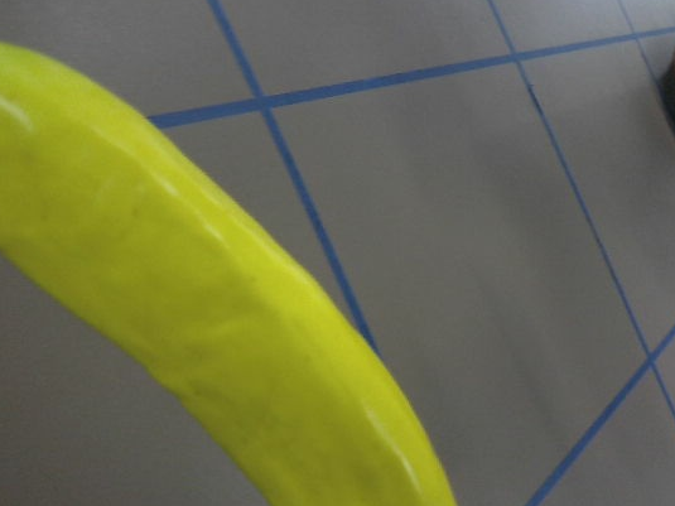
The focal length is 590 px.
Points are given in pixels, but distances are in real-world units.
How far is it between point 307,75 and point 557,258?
325 millimetres

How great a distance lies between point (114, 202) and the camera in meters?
0.105

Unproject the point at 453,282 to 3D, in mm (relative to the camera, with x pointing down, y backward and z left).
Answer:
(25, -510, -101)

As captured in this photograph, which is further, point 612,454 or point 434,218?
point 612,454

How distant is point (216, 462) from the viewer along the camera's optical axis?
352 mm

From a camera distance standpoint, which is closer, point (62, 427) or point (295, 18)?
point (62, 427)

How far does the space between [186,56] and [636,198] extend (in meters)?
0.601

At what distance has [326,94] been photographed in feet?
1.572

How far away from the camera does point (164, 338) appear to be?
110 millimetres

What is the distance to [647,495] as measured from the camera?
0.596m

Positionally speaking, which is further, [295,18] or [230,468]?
[295,18]

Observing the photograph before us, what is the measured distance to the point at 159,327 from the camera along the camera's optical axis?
109 millimetres

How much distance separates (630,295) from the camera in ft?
2.223

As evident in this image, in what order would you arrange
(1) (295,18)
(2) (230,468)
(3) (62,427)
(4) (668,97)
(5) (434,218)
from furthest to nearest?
(4) (668,97), (5) (434,218), (1) (295,18), (2) (230,468), (3) (62,427)

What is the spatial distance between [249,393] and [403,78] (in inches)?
18.64

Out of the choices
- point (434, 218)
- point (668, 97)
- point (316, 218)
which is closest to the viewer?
point (316, 218)

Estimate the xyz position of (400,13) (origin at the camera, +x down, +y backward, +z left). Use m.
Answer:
(-0.232, -0.563, -0.061)

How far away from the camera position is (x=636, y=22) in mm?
904

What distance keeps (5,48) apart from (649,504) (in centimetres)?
68.1

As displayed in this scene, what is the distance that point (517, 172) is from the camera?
60.9 centimetres

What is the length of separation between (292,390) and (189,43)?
1.186ft

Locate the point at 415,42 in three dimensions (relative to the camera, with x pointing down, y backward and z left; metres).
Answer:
(-0.205, -0.566, -0.076)

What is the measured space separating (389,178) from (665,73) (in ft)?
2.200
